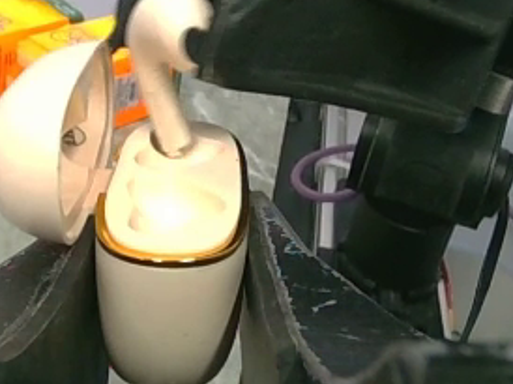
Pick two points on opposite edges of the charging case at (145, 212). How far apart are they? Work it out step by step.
Real size ≈ 4.9 cm
Opposite edges: (37, 62), (233, 335)
Size in pixels = √((233 - 37)² + (335 - 62)²) = 336 px
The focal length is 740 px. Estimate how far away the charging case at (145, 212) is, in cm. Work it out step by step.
Distance from the camera = focal length · real size / size in pixels = 740 · 4.9 / 336 = 10.8 cm
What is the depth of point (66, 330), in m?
0.092
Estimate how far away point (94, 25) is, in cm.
62.8
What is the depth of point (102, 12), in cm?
75.5
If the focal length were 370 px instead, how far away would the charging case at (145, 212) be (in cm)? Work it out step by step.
Distance from the camera = focal length · real size / size in pixels = 370 · 4.9 / 336 = 5.4 cm
